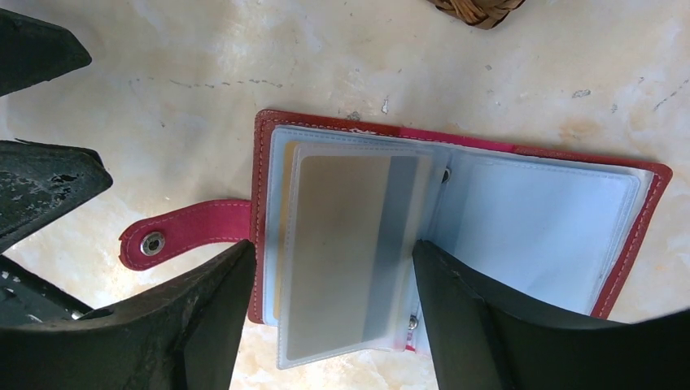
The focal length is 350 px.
<question>If the photo is cropped starting at the upper edge, would the tan-grey card seen at x=350, y=211 be removed before the raised pocket seen at x=297, y=345?</question>
<answer>yes</answer>
<question>Sorting by position in the frame with the highest in the image listed first, which of the tan-grey card seen at x=350, y=211 or the raised pocket seen at x=297, y=345 comes first?</question>
<answer>the tan-grey card</answer>
